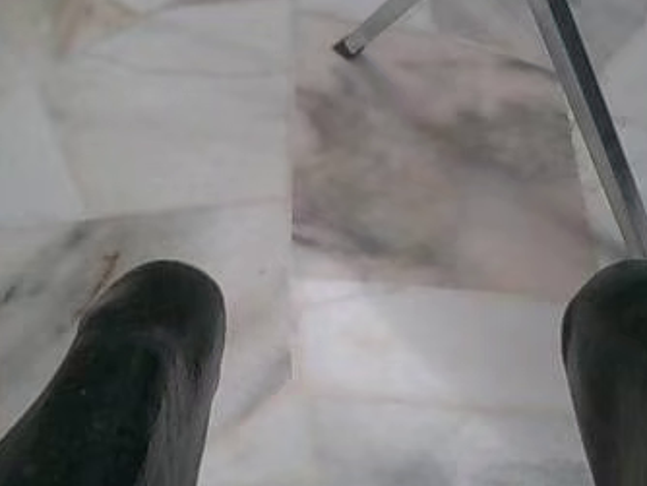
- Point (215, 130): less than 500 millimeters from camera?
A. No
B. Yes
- A.
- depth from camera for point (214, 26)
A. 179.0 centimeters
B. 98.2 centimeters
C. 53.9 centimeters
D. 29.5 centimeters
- B.
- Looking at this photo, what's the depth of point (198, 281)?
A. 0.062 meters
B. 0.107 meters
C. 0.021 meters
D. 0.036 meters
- B.
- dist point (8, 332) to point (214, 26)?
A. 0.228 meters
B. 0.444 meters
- B.
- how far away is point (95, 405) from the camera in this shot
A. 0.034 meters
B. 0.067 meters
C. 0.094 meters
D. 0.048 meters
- B.
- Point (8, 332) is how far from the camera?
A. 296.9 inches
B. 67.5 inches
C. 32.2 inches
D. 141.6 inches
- C.
